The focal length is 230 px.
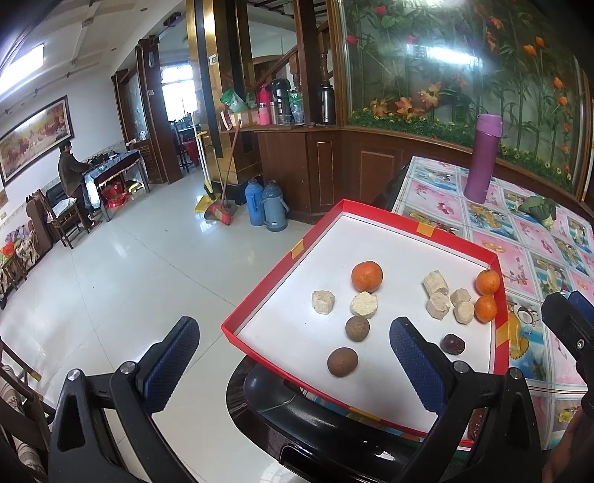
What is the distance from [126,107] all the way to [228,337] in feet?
16.49

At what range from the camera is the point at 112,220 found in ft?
7.96

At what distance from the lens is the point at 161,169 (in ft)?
9.91

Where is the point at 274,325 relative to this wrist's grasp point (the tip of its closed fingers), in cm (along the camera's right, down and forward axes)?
(-2.0, 3.7, 8.4)

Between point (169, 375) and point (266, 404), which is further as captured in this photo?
point (266, 404)

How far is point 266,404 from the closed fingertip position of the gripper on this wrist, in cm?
10.1

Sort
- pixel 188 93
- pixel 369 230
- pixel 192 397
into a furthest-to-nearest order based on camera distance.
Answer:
pixel 188 93 > pixel 192 397 > pixel 369 230

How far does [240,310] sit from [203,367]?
0.98 metres

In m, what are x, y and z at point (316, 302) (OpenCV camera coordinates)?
(0.021, 0.050, 0.218)

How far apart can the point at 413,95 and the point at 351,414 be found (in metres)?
1.52

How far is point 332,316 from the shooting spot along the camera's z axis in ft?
0.71

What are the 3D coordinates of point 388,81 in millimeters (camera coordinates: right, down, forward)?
(584, -1058, 1050)

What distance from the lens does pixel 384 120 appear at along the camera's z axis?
1201mm

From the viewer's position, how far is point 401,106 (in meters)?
1.07

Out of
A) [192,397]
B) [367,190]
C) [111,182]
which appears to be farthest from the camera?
[111,182]

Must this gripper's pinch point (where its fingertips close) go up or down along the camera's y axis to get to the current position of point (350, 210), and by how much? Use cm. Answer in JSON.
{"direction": "up", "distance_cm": 9.9}

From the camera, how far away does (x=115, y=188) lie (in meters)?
2.78

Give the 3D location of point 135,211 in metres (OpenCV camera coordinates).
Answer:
(-2.139, -0.537, 2.504)

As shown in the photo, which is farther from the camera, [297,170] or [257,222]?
[257,222]

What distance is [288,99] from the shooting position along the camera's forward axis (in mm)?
1494

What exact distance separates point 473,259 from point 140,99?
435.7 centimetres

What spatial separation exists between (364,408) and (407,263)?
0.619ft

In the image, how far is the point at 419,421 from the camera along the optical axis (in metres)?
0.13

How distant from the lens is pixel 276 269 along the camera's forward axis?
0.774 feet

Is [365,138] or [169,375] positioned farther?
[365,138]

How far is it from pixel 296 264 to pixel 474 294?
0.23m

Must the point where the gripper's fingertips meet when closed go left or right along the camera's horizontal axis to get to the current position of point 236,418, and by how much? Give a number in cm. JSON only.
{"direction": "left", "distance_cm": 5.4}
